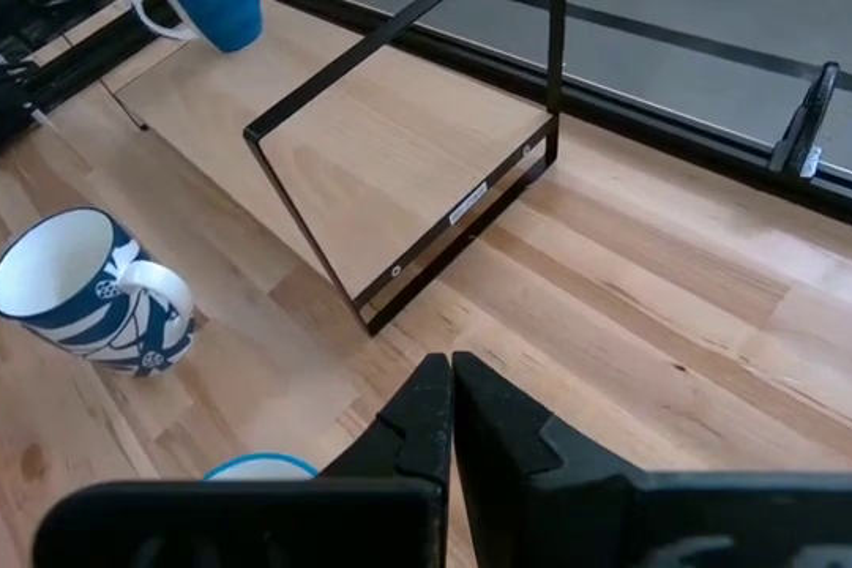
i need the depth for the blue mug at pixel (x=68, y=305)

Around 11.3 in.

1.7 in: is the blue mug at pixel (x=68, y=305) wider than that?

Yes

